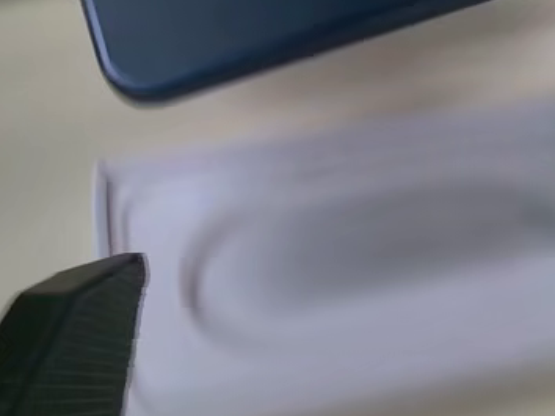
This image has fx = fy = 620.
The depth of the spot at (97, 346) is 79 mm.
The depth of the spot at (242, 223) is 217 mm.
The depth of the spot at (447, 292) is 195 mm.
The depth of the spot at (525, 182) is 223 mm.
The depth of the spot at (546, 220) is 211 mm.
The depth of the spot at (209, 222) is 218 mm.
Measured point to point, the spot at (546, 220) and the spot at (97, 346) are 177 mm apart.
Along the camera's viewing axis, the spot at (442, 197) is 220 mm out.
